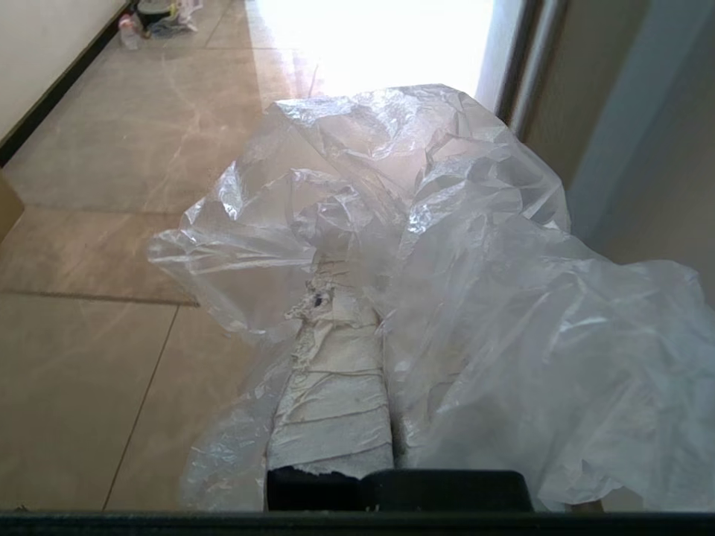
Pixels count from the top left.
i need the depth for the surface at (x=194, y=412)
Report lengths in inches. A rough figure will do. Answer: About 31 in
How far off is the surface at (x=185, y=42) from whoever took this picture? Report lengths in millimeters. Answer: About 1671 mm
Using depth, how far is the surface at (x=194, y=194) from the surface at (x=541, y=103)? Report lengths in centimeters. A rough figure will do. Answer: About 84 cm
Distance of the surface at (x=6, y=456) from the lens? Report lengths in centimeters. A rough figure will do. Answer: About 74 cm
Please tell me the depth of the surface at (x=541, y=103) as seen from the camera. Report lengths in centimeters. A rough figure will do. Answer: About 57 cm
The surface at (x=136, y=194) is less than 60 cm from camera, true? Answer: No
